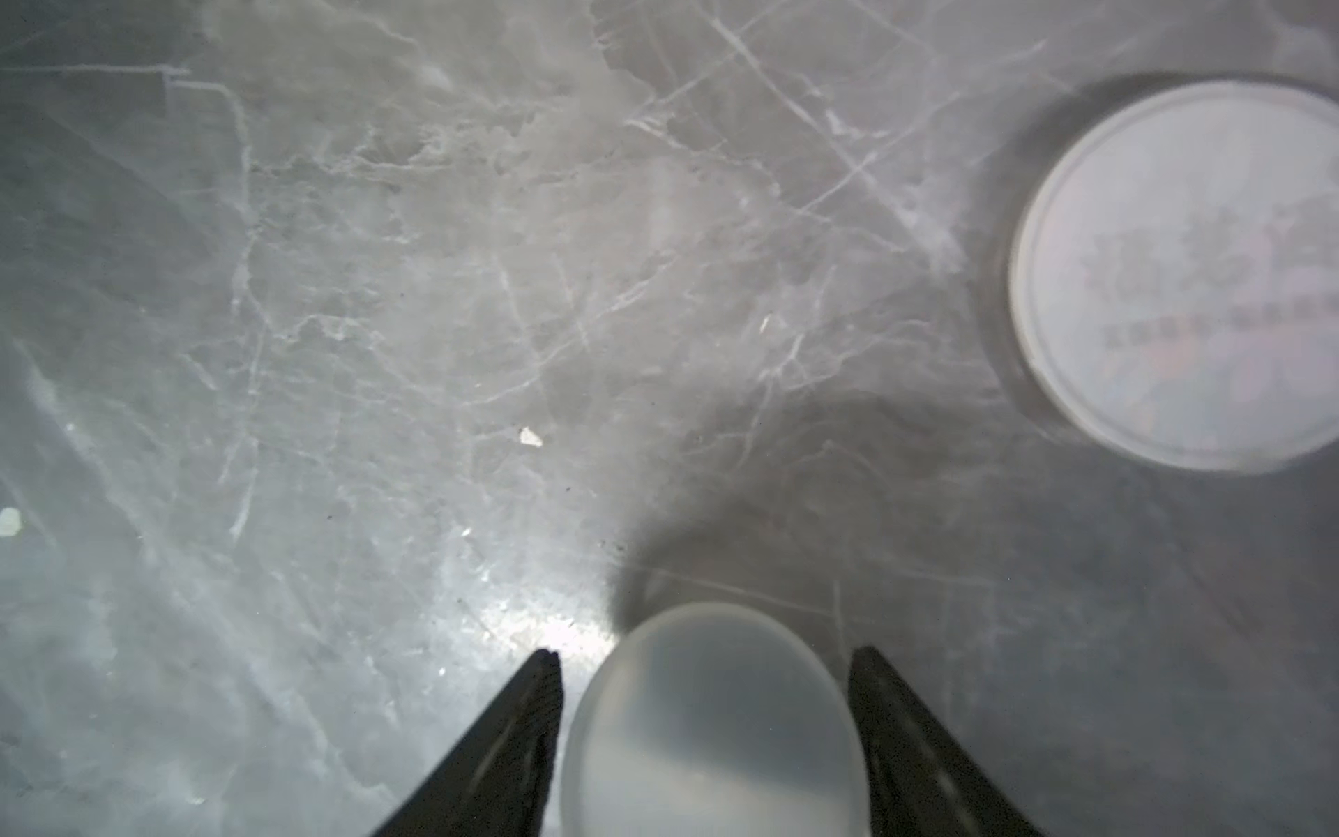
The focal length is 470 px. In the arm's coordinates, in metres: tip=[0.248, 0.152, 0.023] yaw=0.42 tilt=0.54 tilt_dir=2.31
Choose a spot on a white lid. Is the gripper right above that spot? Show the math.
White lid: at (1181, 276)
Spot straight below the gripper: (705, 643)
Offset right in the image ≈ 0.096 m
Offset up in the image ≈ 0.074 m
Image right, in the arm's axes = (cos(yaw), sin(yaw)) = (cos(0.42), sin(0.42)) = (0.913, 0.408)
Image up, in the arm's axes = (-sin(yaw), cos(yaw)) = (-0.408, 0.913)
Move = offset right * image right + offset up * image up = 0.096 * (0.913, 0.408) + 0.074 * (-0.408, 0.913) = (0.057, 0.107) m
Target = tip + move = (0.248, 0.152) + (0.057, 0.107) = (0.305, 0.259) m
Length of the move = sqrt(0.057^2 + 0.107^2) = 0.121 m
Lined up (within 0.02 m)? 0.121 >= 0.02, so no
